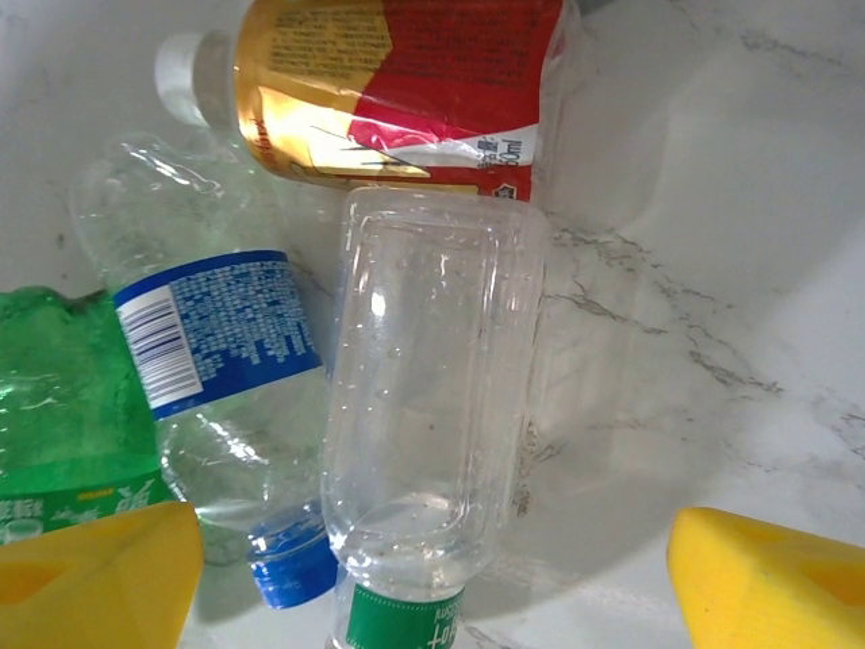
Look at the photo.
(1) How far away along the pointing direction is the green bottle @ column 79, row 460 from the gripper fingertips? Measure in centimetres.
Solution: About 6.7 cm.
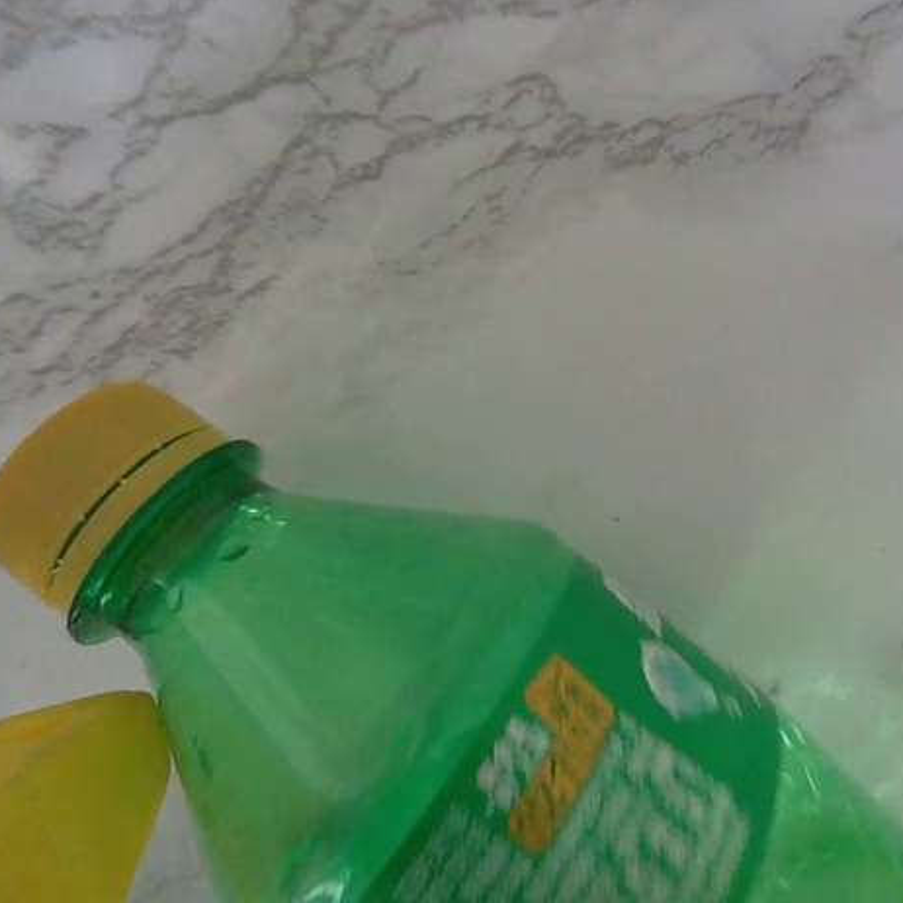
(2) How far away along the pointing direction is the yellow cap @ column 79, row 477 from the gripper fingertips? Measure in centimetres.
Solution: About 0.7 cm.
